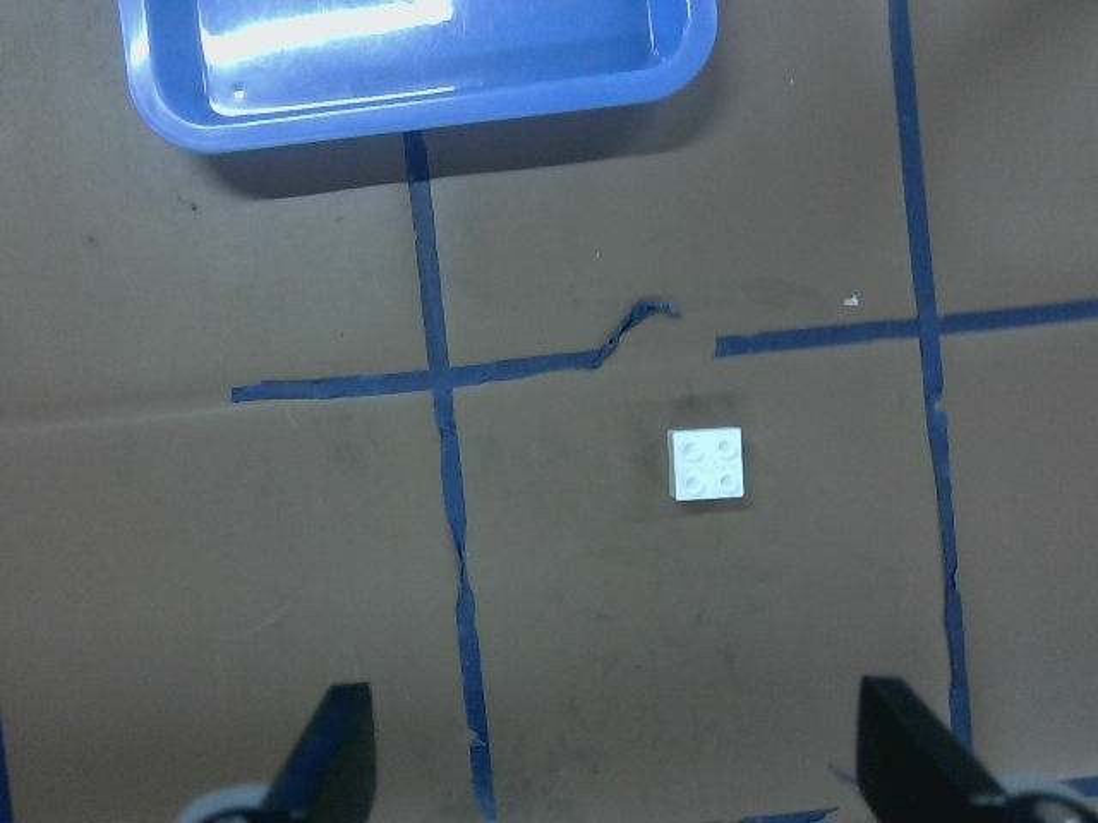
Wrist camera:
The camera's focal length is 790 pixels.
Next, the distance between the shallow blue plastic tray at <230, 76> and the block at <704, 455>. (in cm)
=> 28.9 cm.
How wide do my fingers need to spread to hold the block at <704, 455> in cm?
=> 3.4 cm.
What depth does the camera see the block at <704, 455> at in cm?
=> 36.8 cm.
